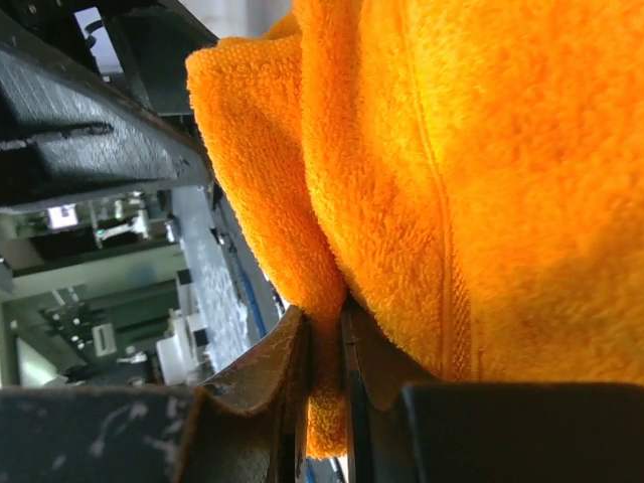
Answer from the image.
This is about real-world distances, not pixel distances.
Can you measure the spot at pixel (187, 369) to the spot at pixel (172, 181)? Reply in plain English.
From the spot at pixel (187, 369) to the spot at pixel (172, 181) it is 34.8 inches.
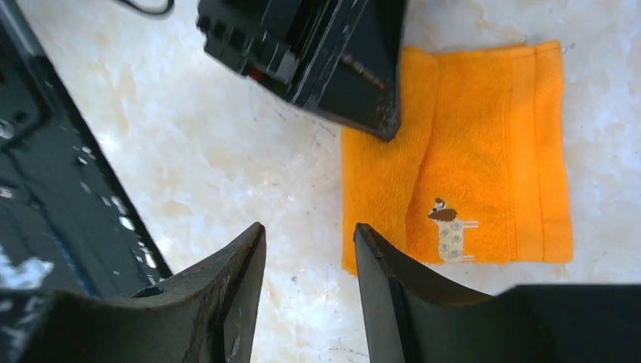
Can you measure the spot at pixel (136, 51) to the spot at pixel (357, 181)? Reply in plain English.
From the spot at pixel (136, 51) to the spot at pixel (357, 181) it is 7.3 inches.
